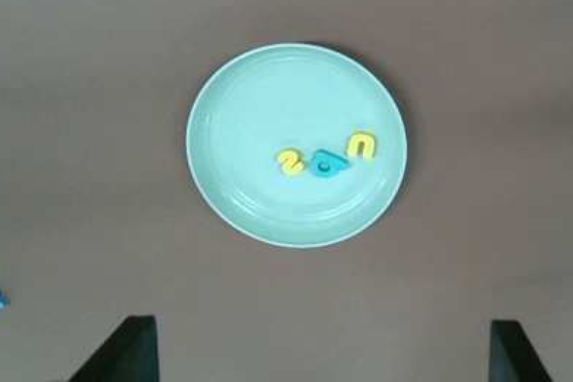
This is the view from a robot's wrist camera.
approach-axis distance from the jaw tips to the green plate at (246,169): 38cm
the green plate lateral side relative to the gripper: left
